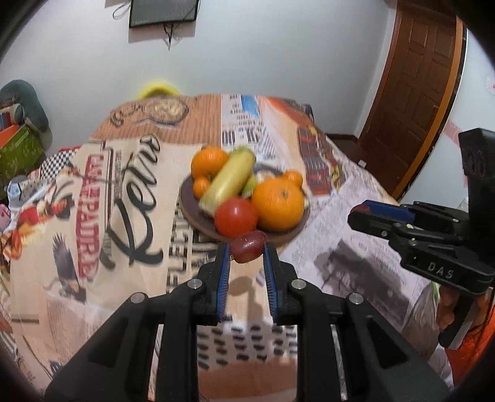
How far does the dark round plate at [198, 219] sit from the red tomato at [236, 216] (inches)? Reply in plain English.
Answer:
That's roughly 2.2 inches.
Tell me the width of the big orange at [277, 200] in the real world. Give it in inches. Reply in plain English.
Answer:
The big orange at [277, 200]: about 2.3 inches.
Which object, the red tomato at [236, 216] or the dark red oval fruit at [246, 247], has more distance to the camera? Reply in plain English.
Answer:
The red tomato sits farther back.
Straight-line distance, the dark red oval fruit at [246, 247] to the big orange at [277, 200] (inches)? Reply in plain English.
Answer:
It's about 4.1 inches.
